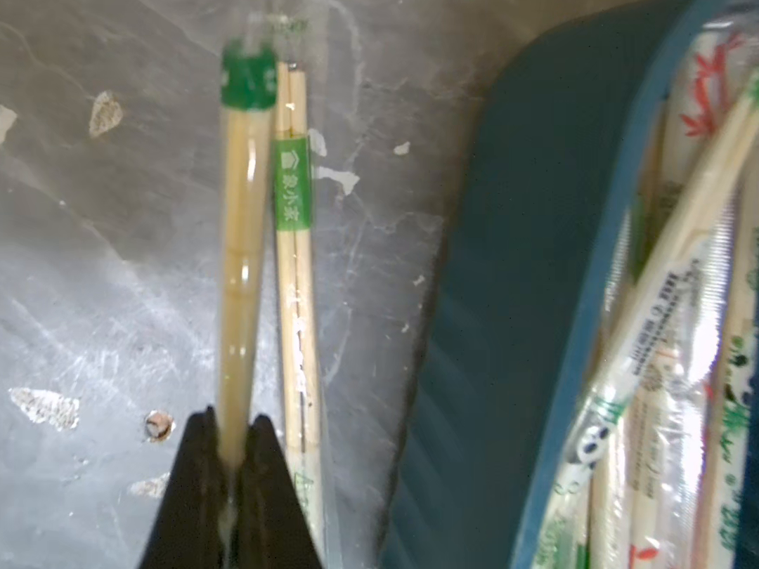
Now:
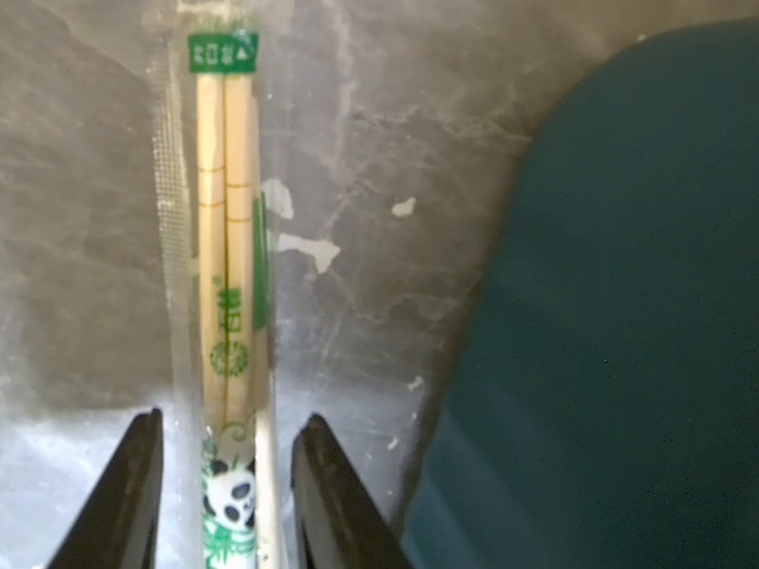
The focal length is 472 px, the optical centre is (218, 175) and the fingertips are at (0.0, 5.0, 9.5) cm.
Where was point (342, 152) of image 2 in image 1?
[357, 110]
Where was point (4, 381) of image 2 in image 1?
[138, 267]
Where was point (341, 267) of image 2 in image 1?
[361, 191]
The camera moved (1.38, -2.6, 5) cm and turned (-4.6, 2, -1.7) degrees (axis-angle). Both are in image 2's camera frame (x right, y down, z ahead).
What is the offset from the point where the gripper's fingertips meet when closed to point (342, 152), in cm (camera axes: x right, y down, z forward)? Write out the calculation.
In image 1: (357, 110)
Lens distortion: small
Corrected for the turn = (357, 110) rotated by (4.6, -2, 1.7) degrees = (344, 76)
Shift in y = 76 - 152 = -76 px
Pixels from centre = 76 - 175 = -99 px
Depth = (focal length * move down - pixels from centre * move ahead) / shift = (472 * (-2.6) - (-99) * 5) / (-76) = (-1227.2 - (-495)) / (-76) = -732.2 / (-76) = 9.6 cm
Right of the camera = (x - centre x) * depth / focal length = (342 - 218) * 9.6 / 472 = 2.5 cm
Down from the camera = (y - centre y) * depth / focal length = (152 - 175) * 9.6 / 472 = -0.5 cm
Offset = (right, down, depth) - fingertips = (2.5, -0.5, 9.6) - (0.0, 5.0, 9.5) = (2.5, -5.5, 0.1) cm
Would the fingertips close on that exact spot? no
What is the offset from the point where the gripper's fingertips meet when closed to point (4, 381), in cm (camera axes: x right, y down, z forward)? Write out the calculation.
In image 1: (138, 267)
Lens distortion: small
Corrected for the turn = (138, 267) rotated by (4.6, -2, 1.7) degrees = (120, 226)
Shift in y = 226 - 381 = -155 px
Pixels from centre = 226 - 175 = 51 px
Depth = (focal length * move down - pixels from centre * move ahead) / shift = (472 * (-2.6) - 51 * 5) / (-155) = (-1227.2 - 255) / (-155) = -1482.2 / (-155) = 9.6 cm
Right of the camera: about -4.3 cm
Down from the camera: about 3.9 cm
Offset = (right, down, depth) - fingertips = (-4.3, 3.9, 9.6) - (0.0, 5.0, 9.5) = (-4.3, -1.1, 0.1) cm
Would the fingertips close on that exact spot? maybe
